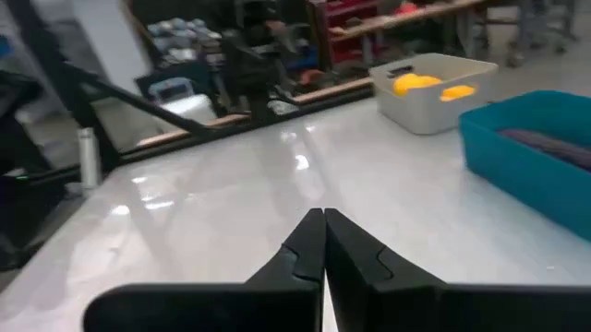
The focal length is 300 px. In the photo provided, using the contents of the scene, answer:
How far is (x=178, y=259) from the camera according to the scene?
34.8 centimetres

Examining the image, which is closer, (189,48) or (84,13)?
(189,48)

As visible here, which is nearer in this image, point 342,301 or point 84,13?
point 342,301

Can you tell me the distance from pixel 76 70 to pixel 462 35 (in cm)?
388.1

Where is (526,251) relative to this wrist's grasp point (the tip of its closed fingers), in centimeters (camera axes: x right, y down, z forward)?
(18.7, 5.5, 14.5)

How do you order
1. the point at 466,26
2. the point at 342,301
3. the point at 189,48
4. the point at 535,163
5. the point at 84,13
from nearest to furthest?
the point at 342,301 < the point at 535,163 < the point at 189,48 < the point at 466,26 < the point at 84,13

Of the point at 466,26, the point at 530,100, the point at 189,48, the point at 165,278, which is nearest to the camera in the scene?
the point at 165,278

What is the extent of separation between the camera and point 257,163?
1.744ft

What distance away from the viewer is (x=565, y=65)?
9.749 ft

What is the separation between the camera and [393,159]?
0.441 meters

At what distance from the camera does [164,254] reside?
1.189ft

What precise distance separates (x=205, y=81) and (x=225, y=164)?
2.340 meters

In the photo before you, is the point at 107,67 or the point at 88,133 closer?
the point at 88,133

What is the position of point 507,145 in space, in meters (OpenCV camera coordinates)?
(0.204, -0.021, 0.287)

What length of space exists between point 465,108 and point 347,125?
210mm

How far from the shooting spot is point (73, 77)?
1.938 feet

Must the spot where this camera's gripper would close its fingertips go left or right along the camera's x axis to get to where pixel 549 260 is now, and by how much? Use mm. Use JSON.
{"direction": "right", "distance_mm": 196}

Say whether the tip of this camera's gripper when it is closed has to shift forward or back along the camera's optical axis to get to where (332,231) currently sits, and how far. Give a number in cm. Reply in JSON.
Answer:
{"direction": "back", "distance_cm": 2.4}

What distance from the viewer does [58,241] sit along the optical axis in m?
0.447

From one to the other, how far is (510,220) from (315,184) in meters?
0.230

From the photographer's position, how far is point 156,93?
8.617ft

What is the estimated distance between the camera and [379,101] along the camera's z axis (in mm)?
602

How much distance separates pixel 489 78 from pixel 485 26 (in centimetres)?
391.6

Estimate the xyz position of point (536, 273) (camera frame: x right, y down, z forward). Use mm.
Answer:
(191, 85, 235)

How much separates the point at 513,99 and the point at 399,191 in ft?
0.601

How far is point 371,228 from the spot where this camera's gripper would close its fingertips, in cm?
23.0

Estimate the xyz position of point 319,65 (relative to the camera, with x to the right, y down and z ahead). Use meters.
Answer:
(0.275, -1.249, 3.653)
